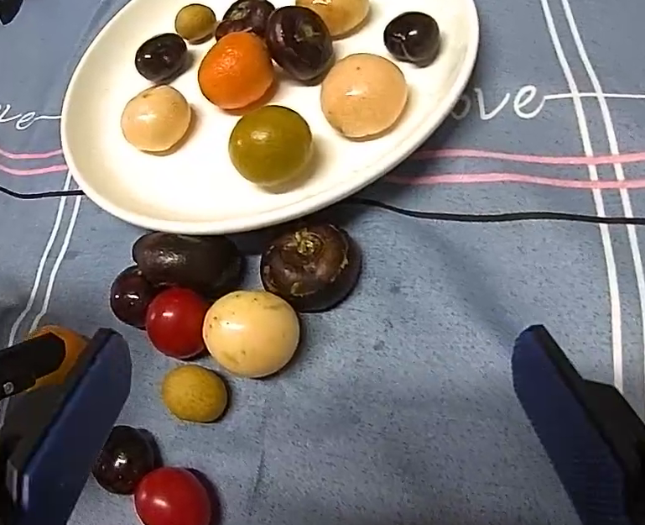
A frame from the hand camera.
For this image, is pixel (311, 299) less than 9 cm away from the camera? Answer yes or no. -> No.
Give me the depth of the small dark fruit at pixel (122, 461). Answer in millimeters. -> 197 mm.
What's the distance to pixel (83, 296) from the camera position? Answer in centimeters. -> 26.8 cm.
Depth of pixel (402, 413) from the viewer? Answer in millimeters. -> 196 mm.
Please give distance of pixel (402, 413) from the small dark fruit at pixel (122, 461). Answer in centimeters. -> 11.8 cm.
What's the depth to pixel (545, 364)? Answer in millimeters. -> 100 mm.
